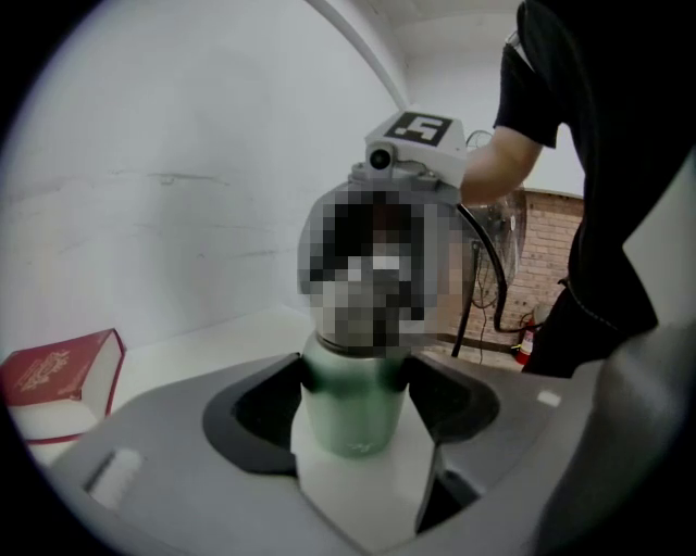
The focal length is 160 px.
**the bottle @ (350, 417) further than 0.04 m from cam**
Yes

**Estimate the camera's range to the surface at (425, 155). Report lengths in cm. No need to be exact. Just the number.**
11

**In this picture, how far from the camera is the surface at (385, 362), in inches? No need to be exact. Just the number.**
3

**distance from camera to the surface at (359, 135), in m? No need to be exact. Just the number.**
0.54

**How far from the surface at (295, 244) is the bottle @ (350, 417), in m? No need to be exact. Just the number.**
0.39

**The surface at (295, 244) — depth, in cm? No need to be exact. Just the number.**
41

